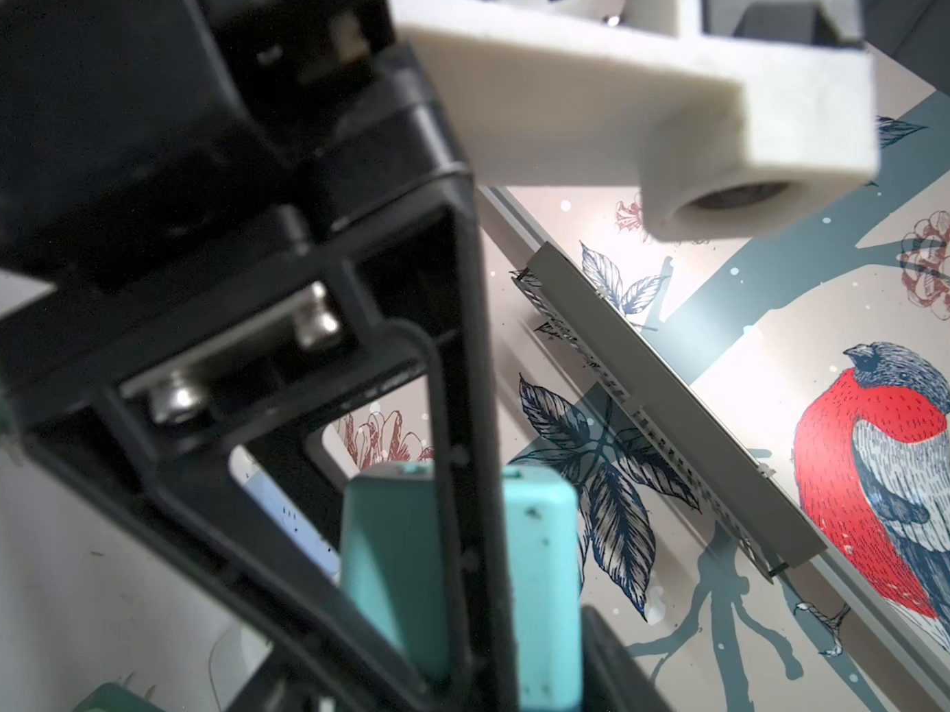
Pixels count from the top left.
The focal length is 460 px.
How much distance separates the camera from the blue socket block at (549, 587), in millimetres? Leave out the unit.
73
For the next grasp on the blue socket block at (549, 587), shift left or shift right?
right
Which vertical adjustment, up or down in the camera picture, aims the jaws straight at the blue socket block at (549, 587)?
up
